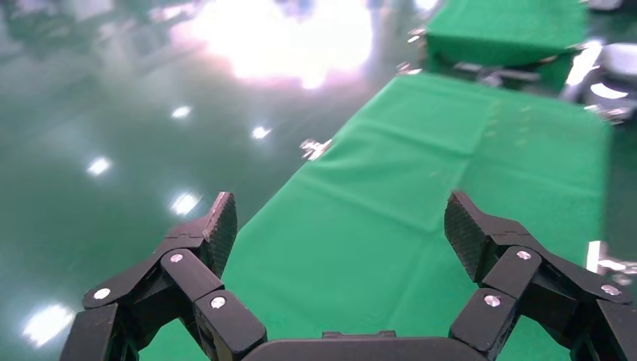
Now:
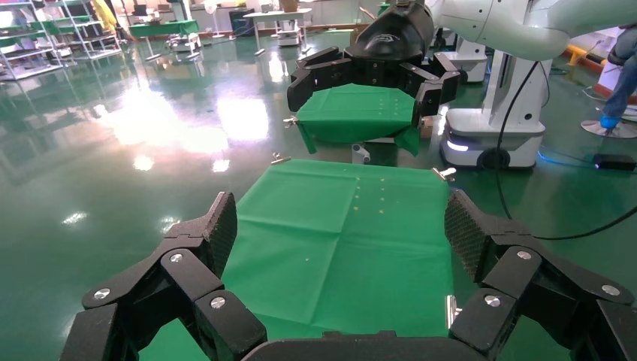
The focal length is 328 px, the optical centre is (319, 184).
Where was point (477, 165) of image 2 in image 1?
[629, 118]
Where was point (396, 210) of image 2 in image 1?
[539, 143]
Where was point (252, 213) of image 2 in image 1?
[377, 119]
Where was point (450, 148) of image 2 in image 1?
[594, 94]
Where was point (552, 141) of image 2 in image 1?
out of view
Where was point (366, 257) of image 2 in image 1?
[500, 185]
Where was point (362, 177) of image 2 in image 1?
[501, 102]
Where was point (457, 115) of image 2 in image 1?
[620, 52]
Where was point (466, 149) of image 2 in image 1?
[621, 96]
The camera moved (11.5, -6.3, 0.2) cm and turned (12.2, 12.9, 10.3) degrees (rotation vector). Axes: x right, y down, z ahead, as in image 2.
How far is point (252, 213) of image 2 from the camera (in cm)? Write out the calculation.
In image 1: (377, 119)
Lens distortion: small
Without the rotation = (377, 119) rotated by (-12.2, -12.9, -10.3) degrees = (296, 187)
Shift in x = 296 - 252 = 44 px
Pixels from centre = 296 - 319 = -23 px
Depth = (focal length · move right - pixels from centre · move ahead) / shift = (328 · 11.5 - (-23) · 0.2) / 44 = (3772 - (-4.6)) / 44 = 3776.6 / 44 = 85.8 cm
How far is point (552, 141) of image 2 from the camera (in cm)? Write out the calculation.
In image 1: out of view, so can't triangulate
Estimated depth ≈ 232.5 cm
